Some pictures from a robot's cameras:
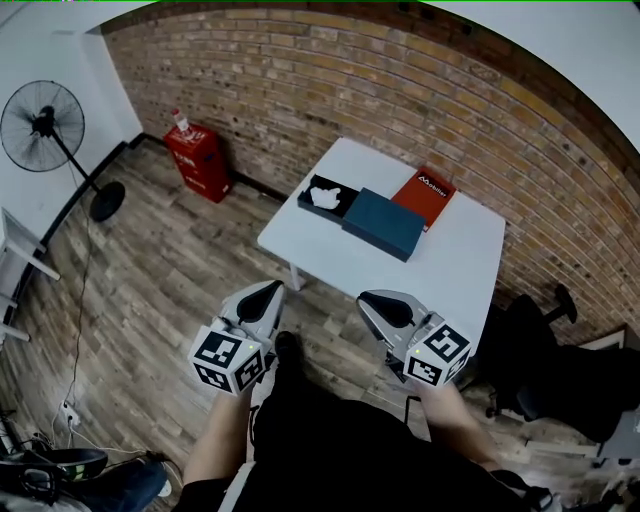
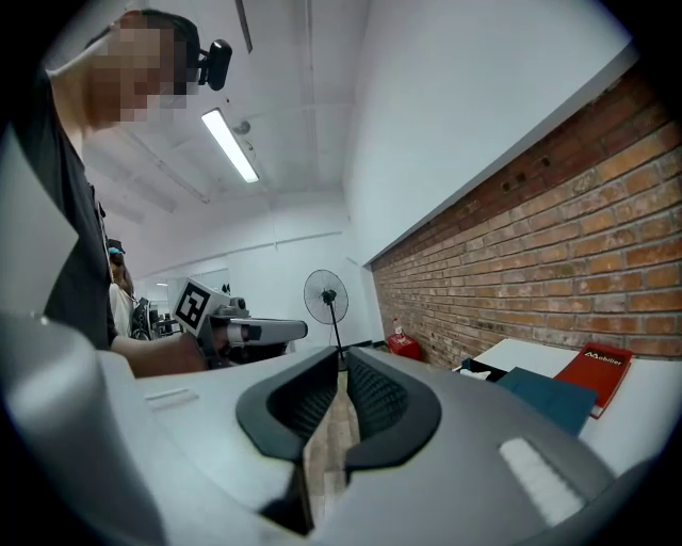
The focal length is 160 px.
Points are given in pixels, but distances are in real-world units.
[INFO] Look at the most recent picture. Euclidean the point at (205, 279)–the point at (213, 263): 0.40m
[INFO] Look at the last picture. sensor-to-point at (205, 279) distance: 2.70m
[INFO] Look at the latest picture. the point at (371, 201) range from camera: 1.65m
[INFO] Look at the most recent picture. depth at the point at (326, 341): 2.73m
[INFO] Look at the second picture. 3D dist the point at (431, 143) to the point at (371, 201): 1.06m
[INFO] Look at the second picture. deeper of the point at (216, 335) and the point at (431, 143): The point at (431, 143)
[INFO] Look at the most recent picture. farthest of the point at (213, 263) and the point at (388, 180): The point at (213, 263)
